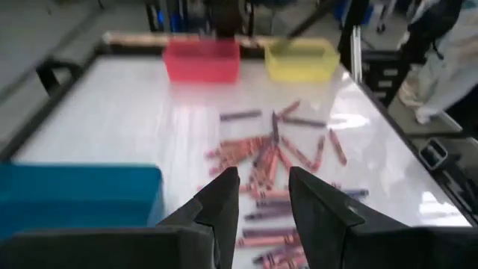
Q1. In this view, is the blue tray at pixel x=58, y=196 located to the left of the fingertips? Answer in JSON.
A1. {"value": true}

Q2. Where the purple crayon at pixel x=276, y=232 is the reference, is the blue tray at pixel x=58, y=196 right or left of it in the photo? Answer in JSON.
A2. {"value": "left"}

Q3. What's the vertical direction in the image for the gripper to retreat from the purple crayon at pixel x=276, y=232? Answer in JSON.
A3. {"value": "up"}

